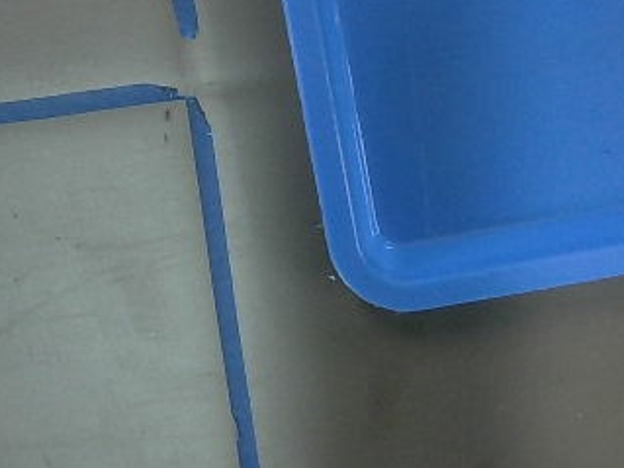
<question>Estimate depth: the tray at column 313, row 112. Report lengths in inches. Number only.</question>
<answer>15.6</answer>
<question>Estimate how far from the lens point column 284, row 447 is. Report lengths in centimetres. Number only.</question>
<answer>47.5</answer>
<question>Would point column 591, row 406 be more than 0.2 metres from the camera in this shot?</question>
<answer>yep</answer>
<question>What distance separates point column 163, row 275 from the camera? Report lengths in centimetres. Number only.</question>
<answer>45.0</answer>
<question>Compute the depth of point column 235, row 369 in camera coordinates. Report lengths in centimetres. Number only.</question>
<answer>46.4</answer>
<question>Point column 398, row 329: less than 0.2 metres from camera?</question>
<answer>nope</answer>
